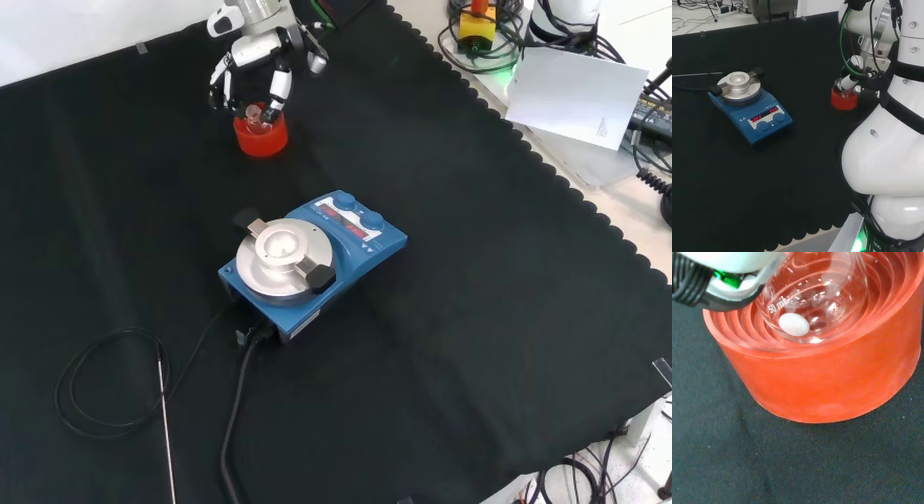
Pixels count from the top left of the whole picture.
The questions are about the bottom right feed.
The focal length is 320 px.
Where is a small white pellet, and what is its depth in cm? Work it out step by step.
Location: (794, 324)
Edge pixels: (779, 317), (808, 331)
Apparent size = sqrt((808 - 779)^2 + (331 - 317)^2) = 32 px
Actual size: about 1.4 cm
Distance = focal length * actual size / apparent size = 320 * 1.4 / 32 = 14.0 cm
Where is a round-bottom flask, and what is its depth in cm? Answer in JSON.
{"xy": [816, 300], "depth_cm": 14.0}
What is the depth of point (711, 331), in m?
0.135
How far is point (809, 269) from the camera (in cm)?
14.0
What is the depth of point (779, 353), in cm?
11.6
